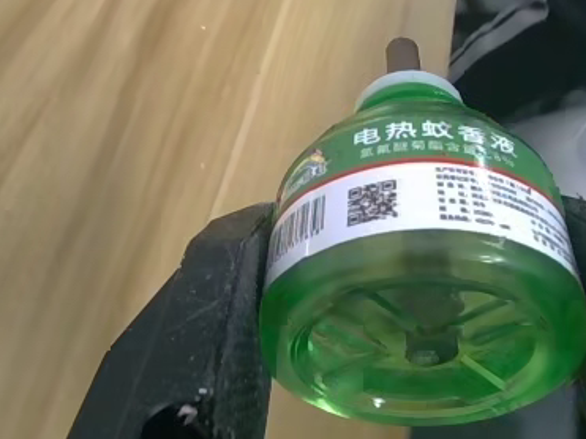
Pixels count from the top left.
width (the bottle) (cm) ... 4.6
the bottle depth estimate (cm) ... 7.2
